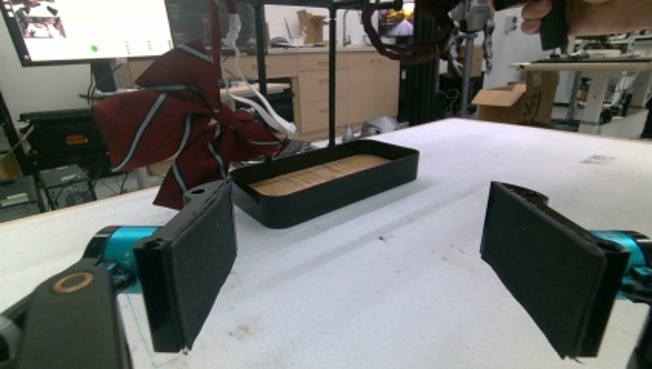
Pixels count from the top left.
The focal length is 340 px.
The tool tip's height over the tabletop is 3.6 inches.
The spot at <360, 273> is 0.0 inches above the tabletop.
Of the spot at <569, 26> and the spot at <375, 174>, the spot at <569, 26> is higher.
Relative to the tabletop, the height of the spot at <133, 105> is 4.3 inches.
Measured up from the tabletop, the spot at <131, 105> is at 4.3 inches.
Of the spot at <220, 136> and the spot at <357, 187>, the spot at <357, 187> is lower.
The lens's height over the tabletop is 5.5 inches.
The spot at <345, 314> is 0.0 inches above the tabletop.
